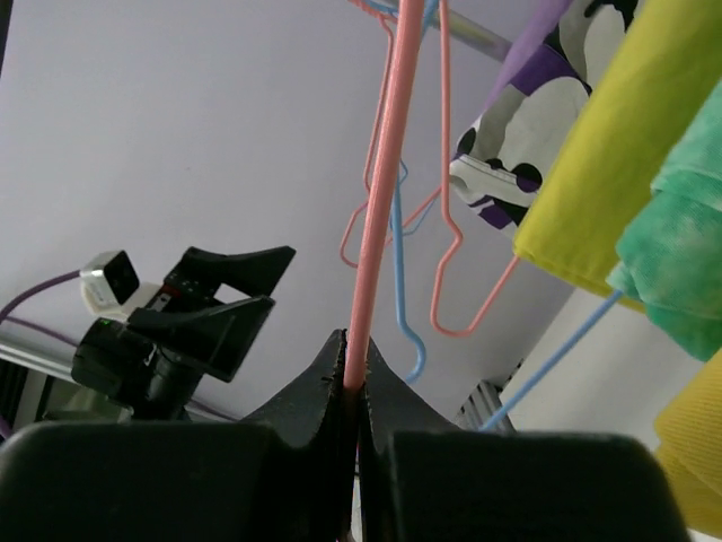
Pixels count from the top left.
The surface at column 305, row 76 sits 25.1 inches from the camera.
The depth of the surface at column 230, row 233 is 28.5 inches.
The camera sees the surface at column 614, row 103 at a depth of 9.7 inches.
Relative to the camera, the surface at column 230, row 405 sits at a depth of 34.2 inches.
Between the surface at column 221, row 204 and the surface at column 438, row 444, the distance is 28.3 inches.
